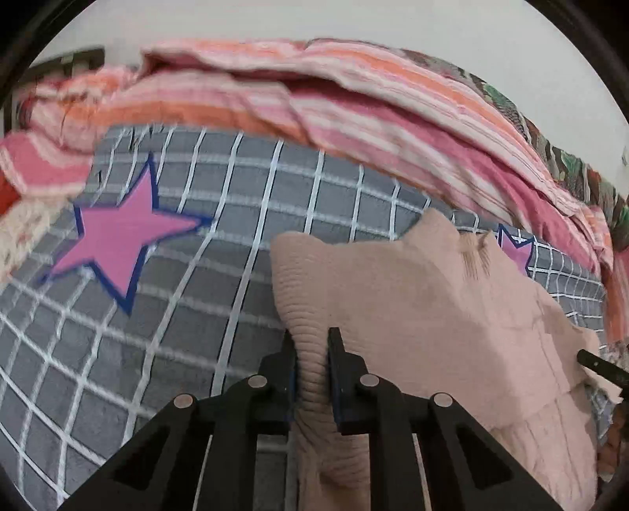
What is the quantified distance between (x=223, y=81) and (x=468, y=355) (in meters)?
0.369

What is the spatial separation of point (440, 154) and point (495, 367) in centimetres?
23.2

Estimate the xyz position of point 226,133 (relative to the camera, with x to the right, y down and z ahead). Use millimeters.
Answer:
(-88, -146, 210)

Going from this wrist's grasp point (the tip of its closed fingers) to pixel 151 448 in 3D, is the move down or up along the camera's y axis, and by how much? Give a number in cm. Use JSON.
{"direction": "down", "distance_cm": 1.7}

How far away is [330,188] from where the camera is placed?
22.0cm

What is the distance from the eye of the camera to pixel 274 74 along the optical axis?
201 millimetres

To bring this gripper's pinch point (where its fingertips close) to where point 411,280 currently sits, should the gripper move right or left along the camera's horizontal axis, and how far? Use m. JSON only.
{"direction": "right", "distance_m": 0.083}

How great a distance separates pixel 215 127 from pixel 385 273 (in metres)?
0.237

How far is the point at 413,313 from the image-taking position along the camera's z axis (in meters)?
0.164

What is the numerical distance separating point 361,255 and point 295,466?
161 millimetres

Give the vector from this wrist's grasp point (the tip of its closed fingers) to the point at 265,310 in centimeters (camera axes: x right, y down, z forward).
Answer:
(-3.0, -1.0, 2.7)

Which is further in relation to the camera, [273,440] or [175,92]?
[175,92]

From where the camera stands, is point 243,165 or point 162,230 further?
point 243,165

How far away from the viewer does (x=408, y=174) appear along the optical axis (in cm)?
24.6

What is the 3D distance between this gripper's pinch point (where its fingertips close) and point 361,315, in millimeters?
39

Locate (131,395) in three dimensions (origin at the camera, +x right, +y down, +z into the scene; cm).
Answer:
(-9.6, 6.5, 9.0)

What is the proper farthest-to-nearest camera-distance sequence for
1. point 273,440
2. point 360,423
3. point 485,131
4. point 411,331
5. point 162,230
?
point 485,131 → point 162,230 → point 411,331 → point 273,440 → point 360,423

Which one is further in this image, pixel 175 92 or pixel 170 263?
pixel 175 92

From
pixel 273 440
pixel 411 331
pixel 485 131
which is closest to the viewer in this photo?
pixel 273 440

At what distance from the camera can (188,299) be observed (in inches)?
5.73

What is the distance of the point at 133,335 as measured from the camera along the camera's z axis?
0.375ft

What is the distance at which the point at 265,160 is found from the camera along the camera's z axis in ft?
0.697

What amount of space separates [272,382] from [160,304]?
10.5cm

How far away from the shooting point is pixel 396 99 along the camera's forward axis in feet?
0.661

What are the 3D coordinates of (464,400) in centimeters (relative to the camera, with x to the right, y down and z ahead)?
(10.1, 8.4, 12.0)

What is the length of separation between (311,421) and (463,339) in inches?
5.27

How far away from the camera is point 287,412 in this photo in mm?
69
